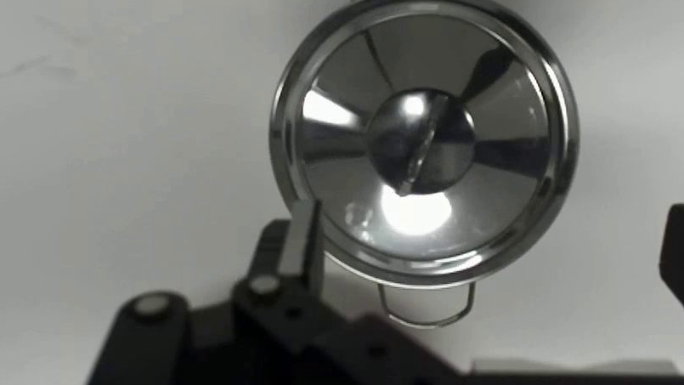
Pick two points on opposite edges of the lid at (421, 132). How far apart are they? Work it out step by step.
Actual size ≈ 10.1 cm
Endpoints: (310, 31), (538, 239)
Size in the image = √((538 − 310)² + (239 − 31)²) = 309 px
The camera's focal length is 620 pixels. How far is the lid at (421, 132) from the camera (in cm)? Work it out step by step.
Distance from the camera = focal length × actual size / size in the image = 620 × 10.1 / 309 = 20.3 cm
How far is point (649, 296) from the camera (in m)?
0.285
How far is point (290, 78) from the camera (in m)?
0.201
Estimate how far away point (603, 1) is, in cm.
26.1
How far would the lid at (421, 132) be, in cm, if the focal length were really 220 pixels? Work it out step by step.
Distance from the camera = focal length × actual size / size in the image = 220 × 10.1 / 309 = 7.2 cm
